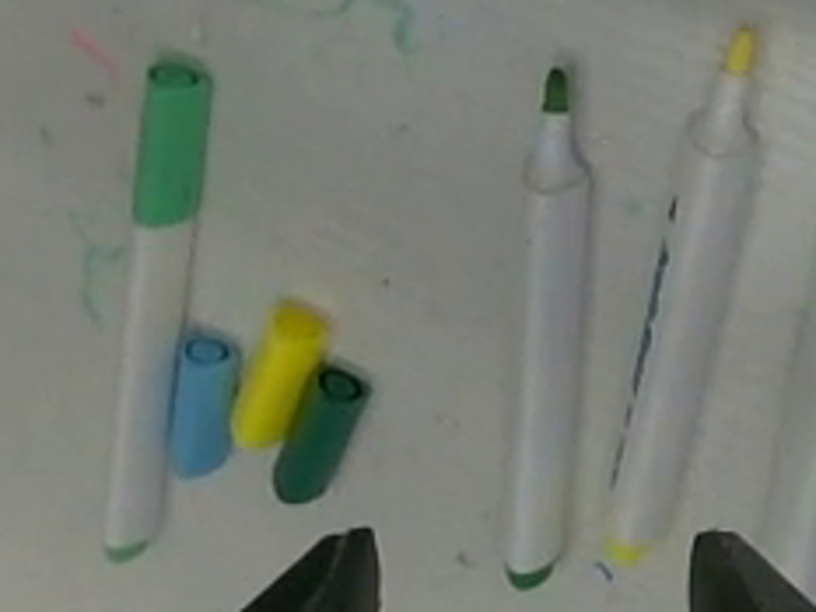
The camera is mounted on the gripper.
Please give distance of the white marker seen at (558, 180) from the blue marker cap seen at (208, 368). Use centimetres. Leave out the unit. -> 9.0
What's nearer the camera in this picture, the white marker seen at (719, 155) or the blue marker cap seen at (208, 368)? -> white marker
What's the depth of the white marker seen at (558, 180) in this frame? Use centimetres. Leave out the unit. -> 24.2
